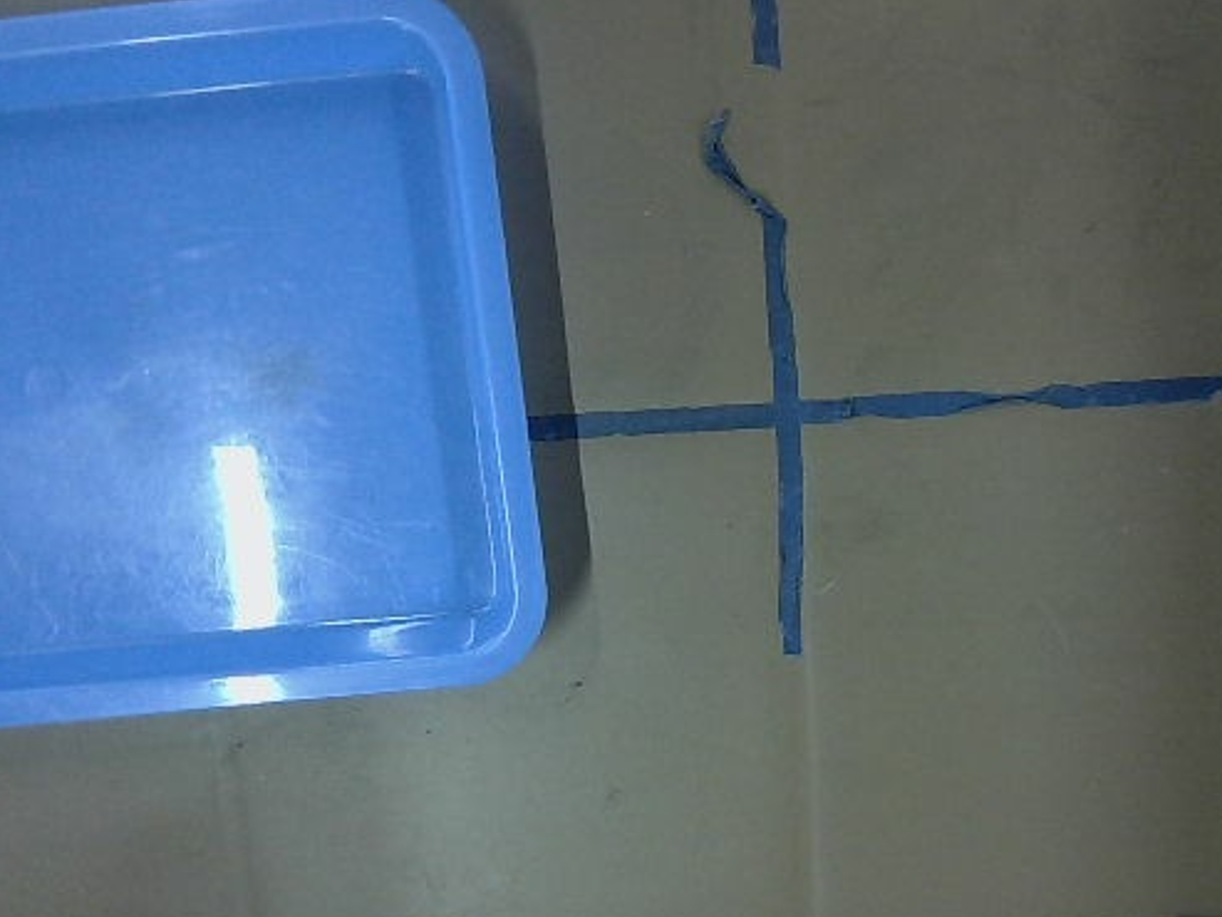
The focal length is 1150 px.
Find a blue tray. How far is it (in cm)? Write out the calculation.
Location: (231, 454)
Opposite edges: (179, 2), (242, 703)
Span in the image = √((242 - 179)² + (703 - 2)²) = 704 px
Actual span ≈ 26.3 cm
Distance from the camera = focal length × actual span / span in the image = 1150 × 26.3 / 704 = 43.0 cm
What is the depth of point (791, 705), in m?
0.491
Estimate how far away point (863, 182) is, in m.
0.452
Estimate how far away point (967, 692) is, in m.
0.490
